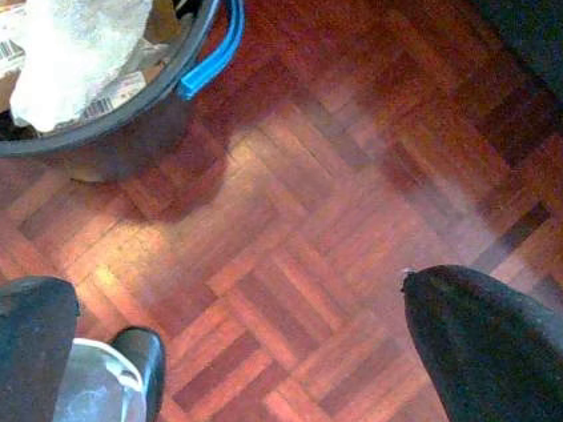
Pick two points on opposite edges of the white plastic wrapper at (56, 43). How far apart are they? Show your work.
Actual span ≈ 9.6 cm
Edges: (17, 37), (129, 55)
Span in the image = √((129 − 17)² + (55 − 37)²) = 113 px
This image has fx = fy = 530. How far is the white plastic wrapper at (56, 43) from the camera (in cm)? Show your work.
Distance = focal length × actual span ÷ span in the image = 530 × 9.6 ÷ 113 = 45.0 cm
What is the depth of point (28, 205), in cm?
65.6
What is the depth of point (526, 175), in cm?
65.7
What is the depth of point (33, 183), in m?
0.655
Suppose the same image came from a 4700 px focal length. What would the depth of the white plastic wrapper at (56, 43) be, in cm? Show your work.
Distance = focal length × actual span ÷ span in the image = 4700 × 9.6 ÷ 113 = 399.3 cm
